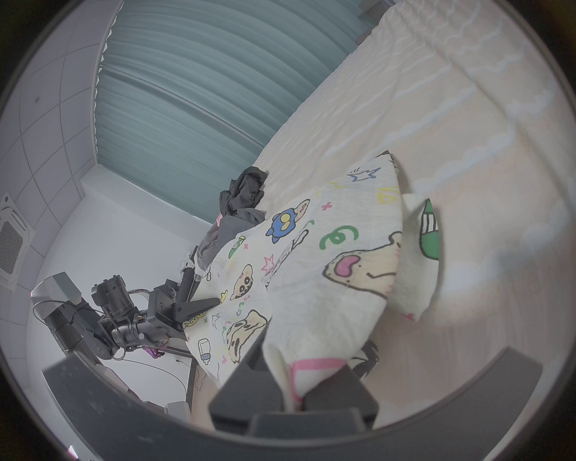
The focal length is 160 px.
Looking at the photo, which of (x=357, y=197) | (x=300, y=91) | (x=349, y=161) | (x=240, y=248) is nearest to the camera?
(x=357, y=197)

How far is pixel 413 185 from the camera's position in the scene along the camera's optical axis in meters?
0.10

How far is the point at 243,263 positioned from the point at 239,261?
13 mm

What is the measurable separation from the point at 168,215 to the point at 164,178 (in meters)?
0.61

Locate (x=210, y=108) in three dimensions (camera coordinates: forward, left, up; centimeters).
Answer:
(115.3, 74.0, 116.7)

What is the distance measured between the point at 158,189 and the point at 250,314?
2709 millimetres

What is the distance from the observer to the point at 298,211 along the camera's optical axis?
184mm

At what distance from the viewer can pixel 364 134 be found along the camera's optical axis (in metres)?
0.18

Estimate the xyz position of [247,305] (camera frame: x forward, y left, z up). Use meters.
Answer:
(0.174, 0.049, -0.090)

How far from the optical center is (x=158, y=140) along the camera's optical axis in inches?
52.10

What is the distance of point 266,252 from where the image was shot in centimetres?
19.8

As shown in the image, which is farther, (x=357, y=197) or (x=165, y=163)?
(x=165, y=163)

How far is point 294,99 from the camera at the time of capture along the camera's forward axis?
1115 millimetres

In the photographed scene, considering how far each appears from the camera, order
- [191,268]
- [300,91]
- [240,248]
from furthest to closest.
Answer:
[191,268] > [300,91] > [240,248]

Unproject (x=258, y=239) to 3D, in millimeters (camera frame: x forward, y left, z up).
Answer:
(214, 41, -13)

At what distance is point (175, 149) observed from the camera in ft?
4.75

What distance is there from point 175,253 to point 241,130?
194.5cm

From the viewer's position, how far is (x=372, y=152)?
0.16 m

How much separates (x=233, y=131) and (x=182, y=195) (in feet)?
4.33

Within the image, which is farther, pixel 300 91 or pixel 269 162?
pixel 300 91

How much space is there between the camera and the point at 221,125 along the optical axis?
1.27 m

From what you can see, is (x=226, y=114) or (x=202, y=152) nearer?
(x=226, y=114)

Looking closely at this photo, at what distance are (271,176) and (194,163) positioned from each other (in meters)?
1.62
